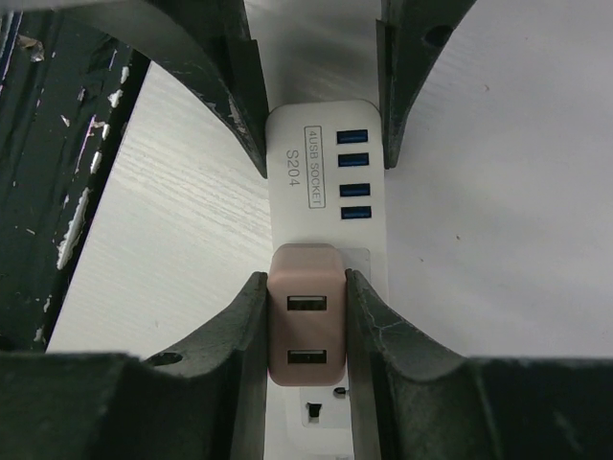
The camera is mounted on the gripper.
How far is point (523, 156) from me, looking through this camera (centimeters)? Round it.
19 cm
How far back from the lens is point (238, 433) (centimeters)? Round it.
7 cm
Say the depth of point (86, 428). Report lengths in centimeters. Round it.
3 cm
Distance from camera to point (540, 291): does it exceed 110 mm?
yes
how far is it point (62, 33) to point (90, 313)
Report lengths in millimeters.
144 mm
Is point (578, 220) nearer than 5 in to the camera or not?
no
